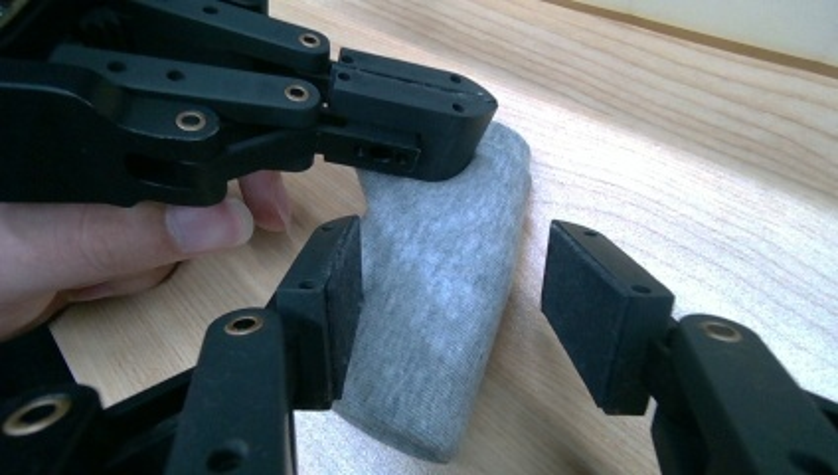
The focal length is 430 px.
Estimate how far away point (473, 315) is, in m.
0.10
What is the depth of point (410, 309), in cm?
9.3
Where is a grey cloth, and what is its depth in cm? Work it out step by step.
Pixel: (441, 228)
Opposite edges: (365, 281), (507, 296)
Apparent size = √((507 − 365)² + (296 − 281)²) = 143 px
Physical size ≈ 3.5 cm
Distance from the camera = focal length × physical size / apparent size = 430 × 3.5 / 143 = 10.5 cm
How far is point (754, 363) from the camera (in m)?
0.05
